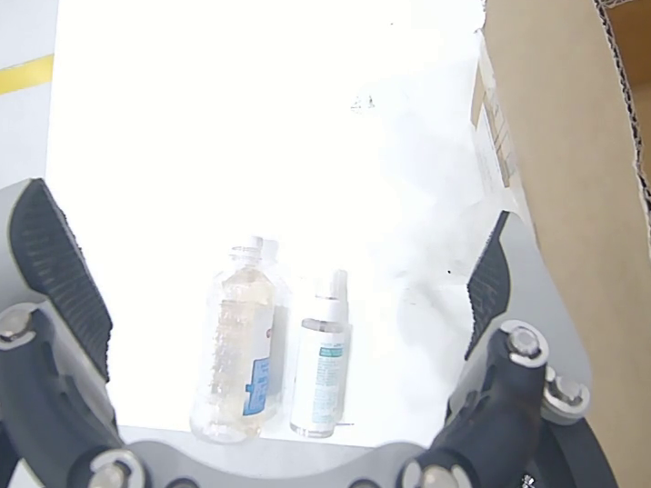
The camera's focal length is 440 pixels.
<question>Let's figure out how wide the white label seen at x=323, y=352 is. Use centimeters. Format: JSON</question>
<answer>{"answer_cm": 3.8}</answer>
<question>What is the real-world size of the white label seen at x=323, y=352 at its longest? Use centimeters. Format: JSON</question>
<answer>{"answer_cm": 8.1}</answer>
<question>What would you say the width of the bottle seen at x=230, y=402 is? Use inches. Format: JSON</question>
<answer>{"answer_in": 2.2}</answer>
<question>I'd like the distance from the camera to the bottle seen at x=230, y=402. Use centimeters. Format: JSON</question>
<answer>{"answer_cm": 37.1}</answer>
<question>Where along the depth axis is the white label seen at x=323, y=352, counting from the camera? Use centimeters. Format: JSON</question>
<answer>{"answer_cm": 36.8}</answer>
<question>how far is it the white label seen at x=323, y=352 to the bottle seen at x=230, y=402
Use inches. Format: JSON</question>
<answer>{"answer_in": 3.6}</answer>
